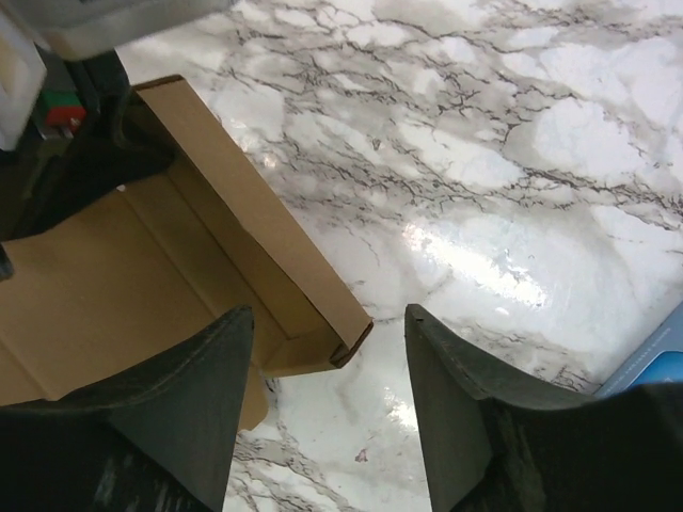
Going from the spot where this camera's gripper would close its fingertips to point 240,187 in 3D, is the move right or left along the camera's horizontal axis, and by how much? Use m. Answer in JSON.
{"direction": "left", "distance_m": 0.034}

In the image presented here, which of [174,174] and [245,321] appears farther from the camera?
[174,174]

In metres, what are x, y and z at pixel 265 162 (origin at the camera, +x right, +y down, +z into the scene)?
(-0.046, -0.055, 0.242)

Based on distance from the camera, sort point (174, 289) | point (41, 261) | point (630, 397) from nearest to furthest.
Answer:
point (630, 397)
point (41, 261)
point (174, 289)

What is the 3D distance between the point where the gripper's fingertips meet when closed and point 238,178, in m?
0.064

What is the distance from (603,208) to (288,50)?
0.673 feet

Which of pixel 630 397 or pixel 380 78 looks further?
pixel 380 78

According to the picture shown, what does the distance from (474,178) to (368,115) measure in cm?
7.1

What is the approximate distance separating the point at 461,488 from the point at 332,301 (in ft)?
0.311

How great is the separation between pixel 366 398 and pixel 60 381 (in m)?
0.155

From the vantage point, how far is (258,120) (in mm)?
242

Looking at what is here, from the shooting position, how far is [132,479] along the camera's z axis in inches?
2.57

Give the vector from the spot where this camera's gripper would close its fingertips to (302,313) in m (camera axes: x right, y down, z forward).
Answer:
(-0.017, 0.011, 0.082)

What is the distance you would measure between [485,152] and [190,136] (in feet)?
0.538

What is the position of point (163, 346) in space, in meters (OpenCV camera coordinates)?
(-0.093, 0.045, 0.216)

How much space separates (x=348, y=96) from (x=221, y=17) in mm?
87

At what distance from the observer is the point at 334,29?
24.1 cm

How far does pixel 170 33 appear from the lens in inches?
9.47

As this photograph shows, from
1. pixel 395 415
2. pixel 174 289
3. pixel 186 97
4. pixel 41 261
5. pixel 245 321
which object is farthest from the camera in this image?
pixel 395 415

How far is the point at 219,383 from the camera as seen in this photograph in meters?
0.108

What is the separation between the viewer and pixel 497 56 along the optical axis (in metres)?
0.241

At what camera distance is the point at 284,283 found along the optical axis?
0.231m

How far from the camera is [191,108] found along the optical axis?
163 millimetres

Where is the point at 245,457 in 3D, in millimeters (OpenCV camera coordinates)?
(-58, 118, 246)

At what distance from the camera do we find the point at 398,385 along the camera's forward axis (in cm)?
24.5

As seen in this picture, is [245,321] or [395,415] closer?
[245,321]

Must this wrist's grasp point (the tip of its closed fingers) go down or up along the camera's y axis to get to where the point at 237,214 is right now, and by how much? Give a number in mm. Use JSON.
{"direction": "up", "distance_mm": 36}
